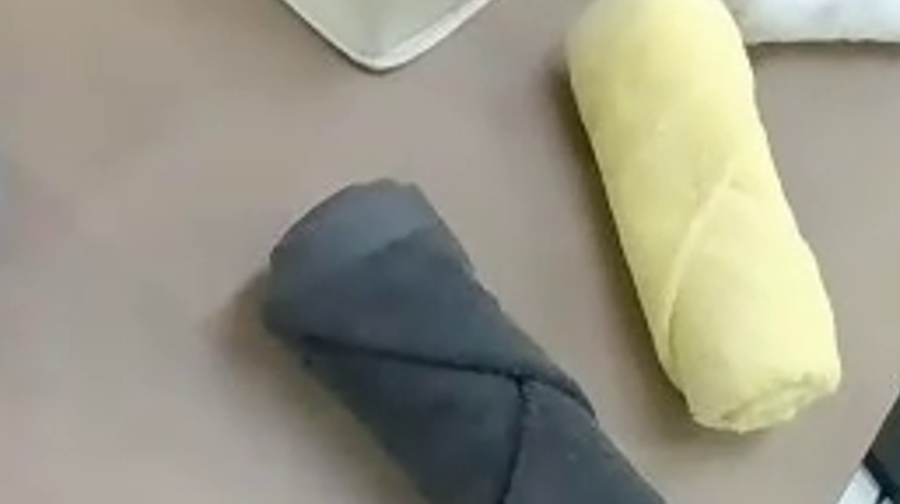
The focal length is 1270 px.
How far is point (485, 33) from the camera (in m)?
0.672
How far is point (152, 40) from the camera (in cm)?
59.5
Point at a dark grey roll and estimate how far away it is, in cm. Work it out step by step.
Location: (457, 390)
Endpoints: (400, 469), (541, 355)
Apparent size = √((541 − 400)² + (469 − 355)²) = 181 px
Real size ≈ 7.4 cm
Distance from the camera = focal length × real size / apparent size = 1270 × 7.4 / 181 = 51.9 cm
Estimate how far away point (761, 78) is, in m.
0.738
